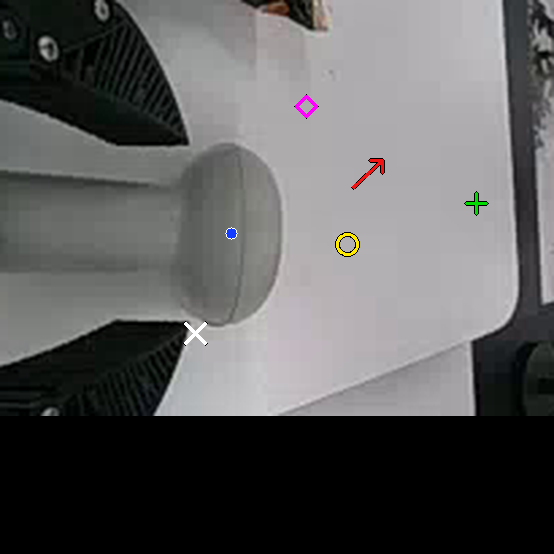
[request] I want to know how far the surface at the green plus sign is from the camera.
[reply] 43.5cm
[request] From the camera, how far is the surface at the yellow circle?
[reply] 33.6cm
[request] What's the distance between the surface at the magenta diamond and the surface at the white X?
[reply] 13.3cm
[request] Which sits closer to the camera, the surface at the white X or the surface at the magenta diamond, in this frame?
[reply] The surface at the white X
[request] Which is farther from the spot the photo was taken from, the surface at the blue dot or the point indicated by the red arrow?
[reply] The point indicated by the red arrow
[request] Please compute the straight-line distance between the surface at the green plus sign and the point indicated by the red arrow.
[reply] 11.8cm
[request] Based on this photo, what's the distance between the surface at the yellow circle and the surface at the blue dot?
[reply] 14.3cm
